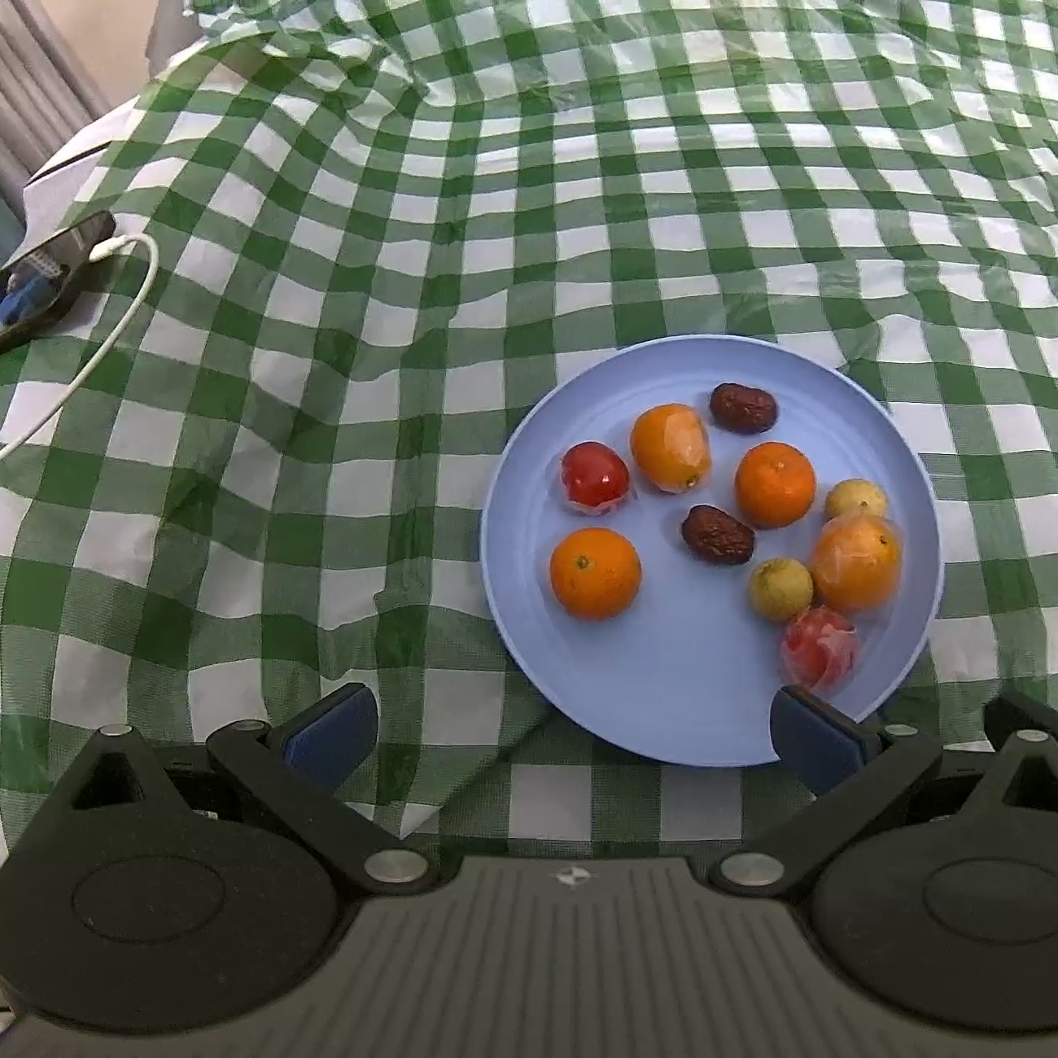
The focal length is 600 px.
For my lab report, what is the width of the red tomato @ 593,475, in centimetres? around 2.9 centimetres
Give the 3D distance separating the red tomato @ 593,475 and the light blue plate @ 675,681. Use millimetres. around 95 millimetres
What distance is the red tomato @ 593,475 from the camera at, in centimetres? around 26.3 centimetres
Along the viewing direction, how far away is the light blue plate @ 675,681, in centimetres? around 24.1 centimetres
